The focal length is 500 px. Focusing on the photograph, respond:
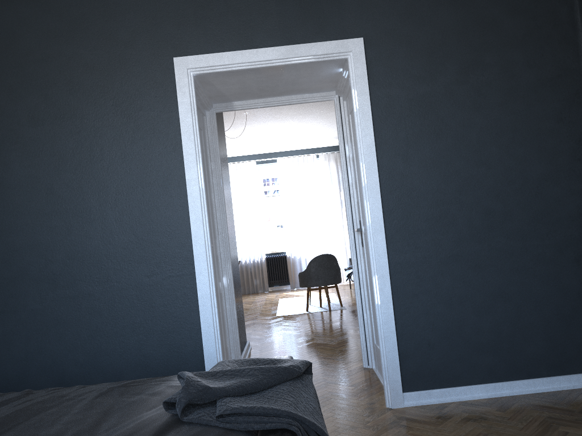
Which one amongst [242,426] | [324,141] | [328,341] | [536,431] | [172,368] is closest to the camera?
[242,426]

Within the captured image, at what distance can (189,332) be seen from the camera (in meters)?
3.09

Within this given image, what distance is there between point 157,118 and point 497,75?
2.12 m

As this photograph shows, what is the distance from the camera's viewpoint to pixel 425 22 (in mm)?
3134

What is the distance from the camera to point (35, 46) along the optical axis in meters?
3.13

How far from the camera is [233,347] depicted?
3997 mm

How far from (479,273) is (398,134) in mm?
995

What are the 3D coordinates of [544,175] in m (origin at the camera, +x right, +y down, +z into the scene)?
(1.56, -0.31, 3.11)

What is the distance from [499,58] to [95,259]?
2.79m

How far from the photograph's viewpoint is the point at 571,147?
123 inches

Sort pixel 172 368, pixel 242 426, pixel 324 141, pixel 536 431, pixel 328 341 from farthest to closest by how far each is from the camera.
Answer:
pixel 324 141 → pixel 328 341 → pixel 172 368 → pixel 536 431 → pixel 242 426

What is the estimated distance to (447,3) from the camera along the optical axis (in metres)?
3.14

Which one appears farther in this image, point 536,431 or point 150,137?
point 150,137

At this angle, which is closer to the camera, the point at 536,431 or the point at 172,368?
the point at 536,431

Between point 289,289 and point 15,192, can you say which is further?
point 289,289

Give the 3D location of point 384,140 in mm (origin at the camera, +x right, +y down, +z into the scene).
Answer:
(578, -530, 3118)

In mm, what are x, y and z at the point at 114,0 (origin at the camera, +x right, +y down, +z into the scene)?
(-1098, -1406, 3135)

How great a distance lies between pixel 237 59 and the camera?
122 inches

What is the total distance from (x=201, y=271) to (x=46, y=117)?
136 centimetres

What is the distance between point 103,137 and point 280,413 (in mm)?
2295

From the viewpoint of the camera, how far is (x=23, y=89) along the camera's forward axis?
10.2 feet

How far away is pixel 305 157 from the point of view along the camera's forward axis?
10625 mm

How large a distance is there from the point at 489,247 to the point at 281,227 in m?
8.02
